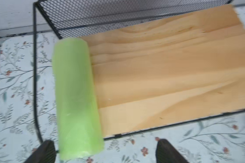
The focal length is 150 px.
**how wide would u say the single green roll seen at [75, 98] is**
4.9 centimeters.

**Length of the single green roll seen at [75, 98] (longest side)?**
13.4 centimeters.

